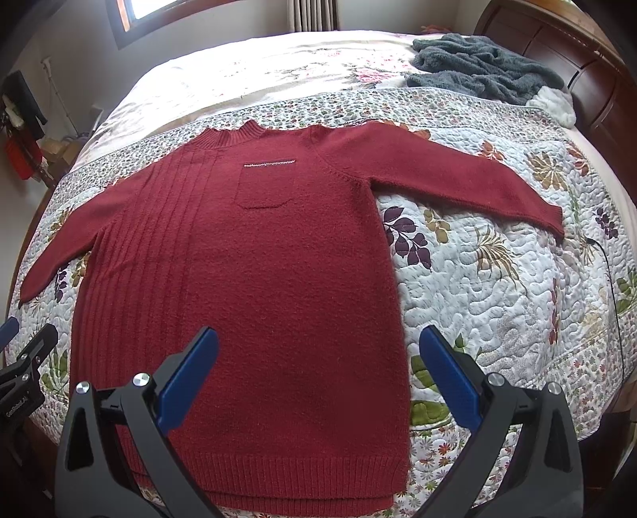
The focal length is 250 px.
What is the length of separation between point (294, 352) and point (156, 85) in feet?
4.013

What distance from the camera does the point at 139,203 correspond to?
350 mm

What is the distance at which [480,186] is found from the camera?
1.030 ft

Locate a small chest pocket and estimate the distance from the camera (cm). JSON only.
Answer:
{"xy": [262, 187], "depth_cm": 34.0}

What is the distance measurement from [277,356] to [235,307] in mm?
71

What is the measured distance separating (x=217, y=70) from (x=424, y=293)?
1.042 meters

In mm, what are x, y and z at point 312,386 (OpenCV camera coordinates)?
(-7, 122, 218)

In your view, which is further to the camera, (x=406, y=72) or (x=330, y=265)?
(x=406, y=72)

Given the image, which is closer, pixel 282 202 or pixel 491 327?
pixel 491 327

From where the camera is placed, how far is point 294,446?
0.189 m

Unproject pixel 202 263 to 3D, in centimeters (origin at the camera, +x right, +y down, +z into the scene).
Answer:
(-14.6, 0.2, 28.0)

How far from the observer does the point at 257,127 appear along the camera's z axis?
0.427 m

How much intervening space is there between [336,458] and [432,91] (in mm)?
710

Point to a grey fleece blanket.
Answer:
[477, 67]

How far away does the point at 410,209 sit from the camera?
0.294 metres

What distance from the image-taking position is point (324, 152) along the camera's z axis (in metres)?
0.369

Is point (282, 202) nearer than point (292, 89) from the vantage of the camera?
Yes

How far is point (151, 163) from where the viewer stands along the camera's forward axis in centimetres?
42.7

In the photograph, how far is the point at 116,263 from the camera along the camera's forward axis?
0.278m

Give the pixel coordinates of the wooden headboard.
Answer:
[577,51]

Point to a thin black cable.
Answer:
[612, 287]
